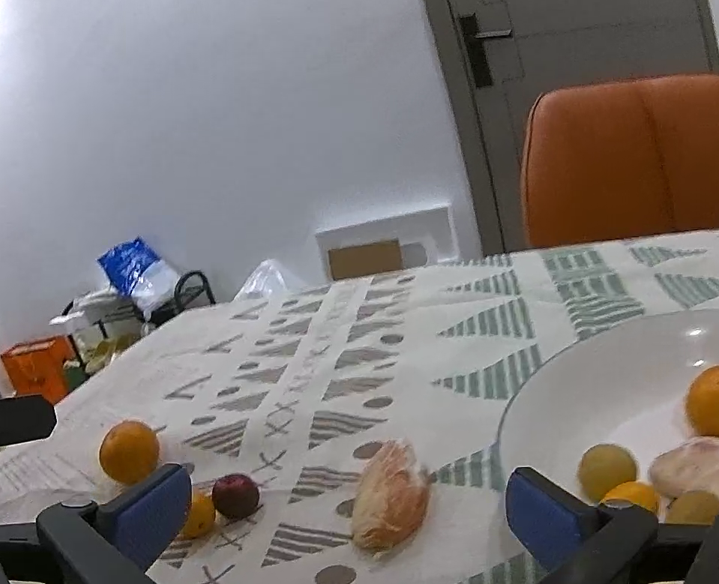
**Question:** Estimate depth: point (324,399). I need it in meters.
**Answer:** 0.370 meters

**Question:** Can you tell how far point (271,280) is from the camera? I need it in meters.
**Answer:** 1.794 meters

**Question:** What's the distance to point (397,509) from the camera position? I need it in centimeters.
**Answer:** 23.7 centimeters

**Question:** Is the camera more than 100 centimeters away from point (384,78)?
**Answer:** yes

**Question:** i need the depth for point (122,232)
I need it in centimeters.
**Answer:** 209.2 centimeters

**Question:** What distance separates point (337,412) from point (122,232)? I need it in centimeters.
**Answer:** 199.8 centimeters

